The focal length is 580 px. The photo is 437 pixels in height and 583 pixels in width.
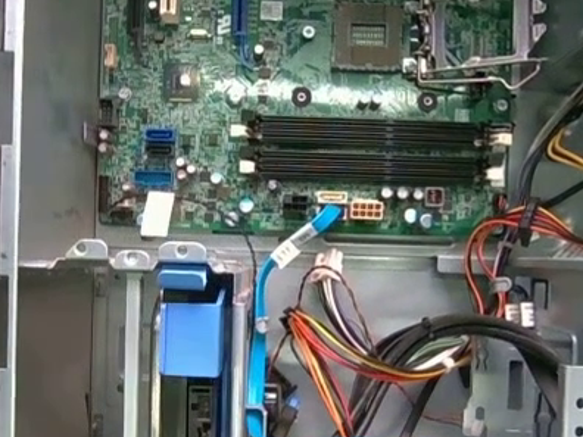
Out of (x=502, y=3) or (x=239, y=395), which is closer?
(x=239, y=395)

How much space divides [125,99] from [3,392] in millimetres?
203

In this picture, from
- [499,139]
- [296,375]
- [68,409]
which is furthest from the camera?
[296,375]

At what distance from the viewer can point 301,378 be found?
0.354m

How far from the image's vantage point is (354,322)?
0.329m

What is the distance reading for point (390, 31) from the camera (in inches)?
13.82

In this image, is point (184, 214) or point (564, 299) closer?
point (564, 299)

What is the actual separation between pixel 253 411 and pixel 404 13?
0.242m

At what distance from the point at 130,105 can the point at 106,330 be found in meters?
0.137

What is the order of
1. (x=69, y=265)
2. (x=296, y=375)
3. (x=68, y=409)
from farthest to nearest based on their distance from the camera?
1. (x=296, y=375)
2. (x=68, y=409)
3. (x=69, y=265)

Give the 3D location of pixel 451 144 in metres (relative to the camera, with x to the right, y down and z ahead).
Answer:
(0.093, -0.042, 0.343)

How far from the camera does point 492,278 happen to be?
0.326 metres

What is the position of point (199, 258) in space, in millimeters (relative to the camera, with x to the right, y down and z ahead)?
(-32, 14, 204)

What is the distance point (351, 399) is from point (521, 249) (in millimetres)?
127

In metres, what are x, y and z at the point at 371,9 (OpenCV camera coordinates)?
(0.047, -0.122, 0.352)

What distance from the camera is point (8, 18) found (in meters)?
0.199

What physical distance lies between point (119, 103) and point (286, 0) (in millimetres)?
116

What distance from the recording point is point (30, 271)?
0.673 ft

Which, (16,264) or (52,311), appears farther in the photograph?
(52,311)

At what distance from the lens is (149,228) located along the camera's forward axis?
0.925 feet

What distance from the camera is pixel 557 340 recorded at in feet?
0.898

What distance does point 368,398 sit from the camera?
0.296 meters

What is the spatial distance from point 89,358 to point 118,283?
0.049m
